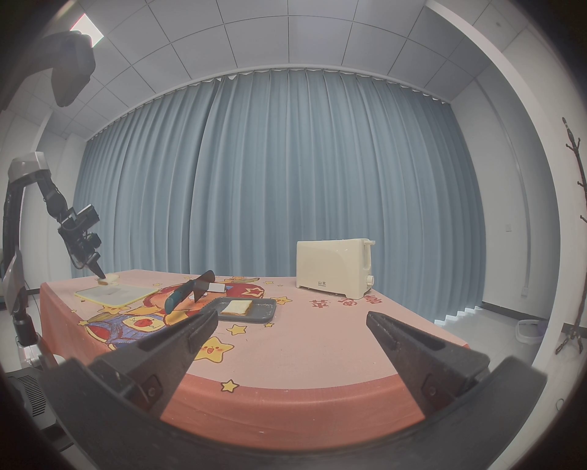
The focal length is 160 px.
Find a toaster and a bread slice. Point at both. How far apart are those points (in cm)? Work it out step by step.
Toaster: pixel (337, 266), depth ≈ 42.8 cm
Bread slice: pixel (237, 307), depth ≈ 32.6 cm
Difference across the image ≈ 25.7 cm
Depth difference = 42.8 − 32.6 = 10.2 cm
Distance = √(difference across the image² + depth difference²) = √(25.7² + 10.2²) = 27.7 cm
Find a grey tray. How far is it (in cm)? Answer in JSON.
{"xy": [261, 311], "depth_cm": 33.1}
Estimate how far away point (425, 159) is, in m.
1.234
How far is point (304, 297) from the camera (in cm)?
43.1
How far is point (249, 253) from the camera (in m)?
1.222
